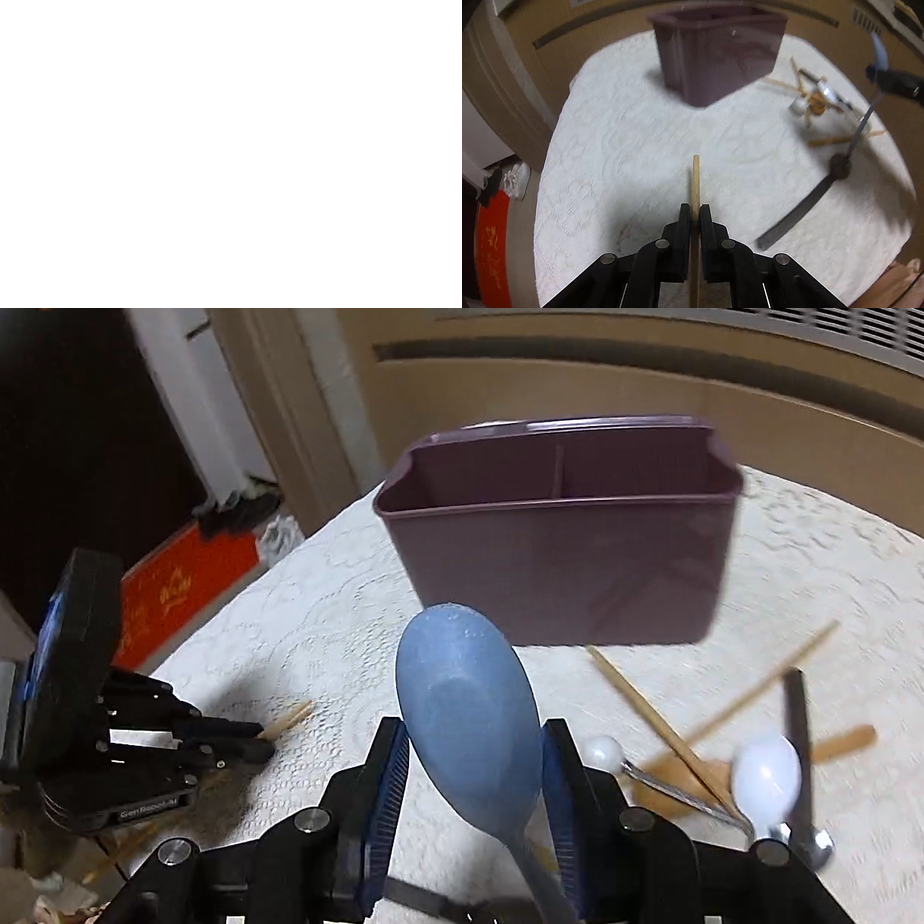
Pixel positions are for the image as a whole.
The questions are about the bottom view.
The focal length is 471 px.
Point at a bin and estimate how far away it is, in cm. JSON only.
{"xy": [559, 547], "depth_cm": 22.3}
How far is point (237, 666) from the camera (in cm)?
32.9
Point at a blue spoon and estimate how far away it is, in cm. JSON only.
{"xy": [465, 700], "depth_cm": 11.6}
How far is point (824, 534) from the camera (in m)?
0.28
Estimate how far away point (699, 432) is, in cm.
23.2
